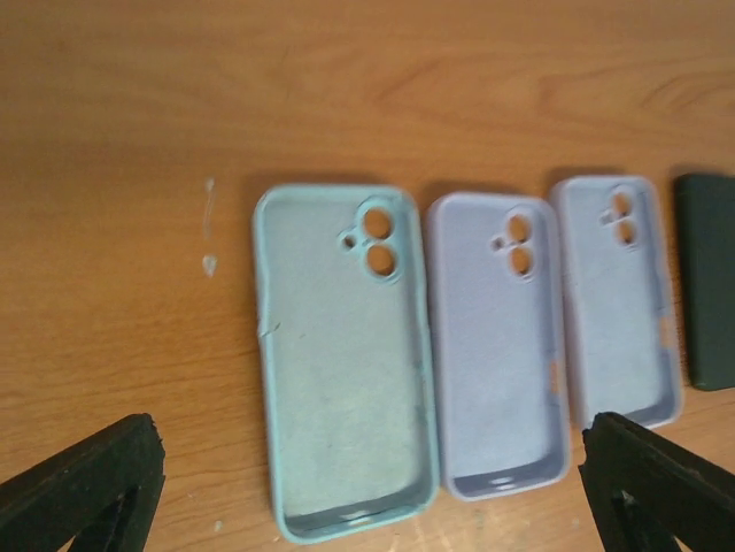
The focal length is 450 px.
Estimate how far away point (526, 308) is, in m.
0.246
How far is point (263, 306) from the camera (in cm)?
19.4
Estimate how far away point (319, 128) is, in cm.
21.2
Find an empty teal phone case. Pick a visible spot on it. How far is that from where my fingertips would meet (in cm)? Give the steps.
Where the fingertips would meet: at (370, 442), depth ≈ 9.5 cm
Empty teal phone case: at (345, 357), depth ≈ 20.6 cm
Forward = object depth - fingertip depth = 20.6 - 9.5 = 11.1 cm
Right of the fingertips ≈ -1.0 cm
Down from the fingertips ≈ 0.2 cm
Total distance = sqrt(forward^2 + right^2 + down^2) = sqrt(11.1^2 + (-1.0)^2 + 0.2^2) = 11.1 cm
